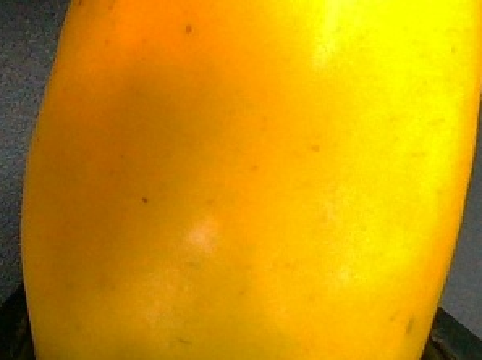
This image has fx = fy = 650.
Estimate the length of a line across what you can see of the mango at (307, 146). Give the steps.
True size ≈ 4.9 cm
Edges: (39, 114), (471, 166)
Size in pixels = sqrt((471 - 39)^2 + (166 - 114)^2) = 435 px
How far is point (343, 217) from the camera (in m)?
0.063
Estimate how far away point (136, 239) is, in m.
0.066
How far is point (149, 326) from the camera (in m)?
0.066
